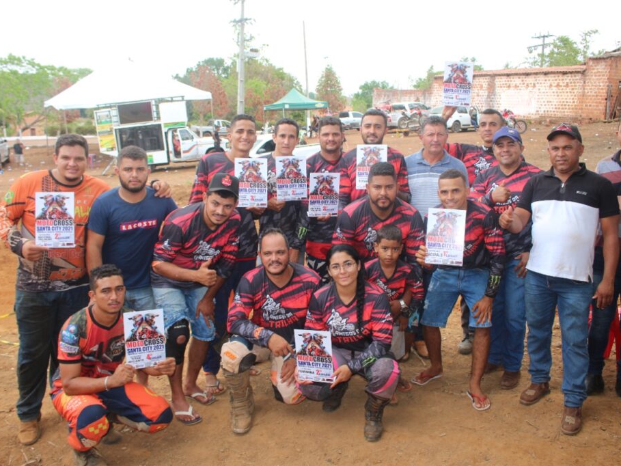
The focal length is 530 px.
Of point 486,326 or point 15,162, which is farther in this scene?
point 15,162

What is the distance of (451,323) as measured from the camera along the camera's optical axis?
687 cm

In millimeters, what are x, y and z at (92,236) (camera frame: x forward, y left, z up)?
(4102, 1684, -29)

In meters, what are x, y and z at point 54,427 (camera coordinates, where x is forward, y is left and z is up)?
(4.37, 2.11, -1.60)

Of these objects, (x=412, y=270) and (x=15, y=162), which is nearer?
(x=412, y=270)

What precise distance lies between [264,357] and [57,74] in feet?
154

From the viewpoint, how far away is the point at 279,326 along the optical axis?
435 centimetres

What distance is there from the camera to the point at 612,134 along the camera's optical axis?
18.2 meters

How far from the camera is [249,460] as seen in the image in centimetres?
389

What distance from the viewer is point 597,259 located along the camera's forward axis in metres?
4.19

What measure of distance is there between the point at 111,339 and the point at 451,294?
2.77 meters

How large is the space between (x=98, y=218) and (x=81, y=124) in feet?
172

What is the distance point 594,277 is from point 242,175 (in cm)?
307

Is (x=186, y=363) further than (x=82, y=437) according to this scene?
Yes

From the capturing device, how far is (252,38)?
141ft

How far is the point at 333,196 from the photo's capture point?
5.00 metres

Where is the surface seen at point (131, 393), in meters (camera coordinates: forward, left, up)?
(3.93, 1.32, -1.19)

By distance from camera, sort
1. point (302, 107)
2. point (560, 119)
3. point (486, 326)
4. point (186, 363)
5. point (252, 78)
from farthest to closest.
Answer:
point (252, 78), point (302, 107), point (560, 119), point (186, 363), point (486, 326)

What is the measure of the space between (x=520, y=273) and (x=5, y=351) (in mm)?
5567

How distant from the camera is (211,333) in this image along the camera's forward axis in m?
4.52

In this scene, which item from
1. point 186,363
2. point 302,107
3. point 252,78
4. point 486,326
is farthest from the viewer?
point 252,78

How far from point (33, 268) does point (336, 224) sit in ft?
8.20

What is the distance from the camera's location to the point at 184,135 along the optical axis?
825 inches
